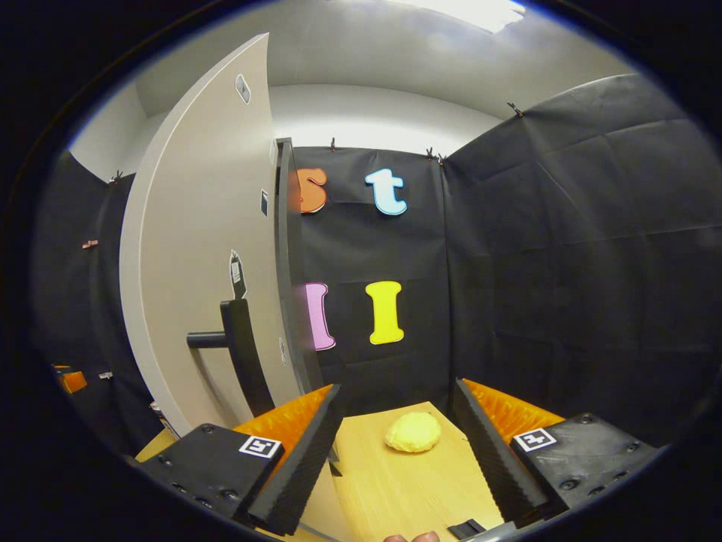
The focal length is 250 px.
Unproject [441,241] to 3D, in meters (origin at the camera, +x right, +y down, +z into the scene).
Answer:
(0.346, -0.147, 0.992)

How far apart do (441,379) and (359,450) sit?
582 mm

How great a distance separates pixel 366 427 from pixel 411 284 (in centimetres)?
62.6

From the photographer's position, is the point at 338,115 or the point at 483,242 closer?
the point at 483,242

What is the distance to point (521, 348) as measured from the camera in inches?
23.62

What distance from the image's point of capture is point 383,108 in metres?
1.137

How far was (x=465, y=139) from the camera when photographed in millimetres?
1221

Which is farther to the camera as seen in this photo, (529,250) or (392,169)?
(392,169)

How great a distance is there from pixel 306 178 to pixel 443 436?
1.094 m

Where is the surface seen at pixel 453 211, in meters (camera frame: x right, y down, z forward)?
(0.398, -0.296, 0.967)

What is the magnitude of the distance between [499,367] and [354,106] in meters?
1.624

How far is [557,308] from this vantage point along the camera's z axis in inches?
18.71

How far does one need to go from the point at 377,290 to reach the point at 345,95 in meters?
1.327

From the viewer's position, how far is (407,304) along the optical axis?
0.932 meters

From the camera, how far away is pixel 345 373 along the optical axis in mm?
859

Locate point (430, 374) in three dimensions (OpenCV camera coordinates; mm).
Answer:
(292, 510, 928)

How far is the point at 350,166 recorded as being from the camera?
930mm

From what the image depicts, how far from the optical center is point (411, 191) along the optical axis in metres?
0.985

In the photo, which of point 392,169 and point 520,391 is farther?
point 392,169

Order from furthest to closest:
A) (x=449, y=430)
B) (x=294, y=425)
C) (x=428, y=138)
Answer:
(x=428, y=138)
(x=449, y=430)
(x=294, y=425)

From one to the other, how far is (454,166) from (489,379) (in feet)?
3.371

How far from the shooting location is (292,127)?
3.241 ft

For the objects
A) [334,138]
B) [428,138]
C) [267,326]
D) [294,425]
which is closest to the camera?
[294,425]
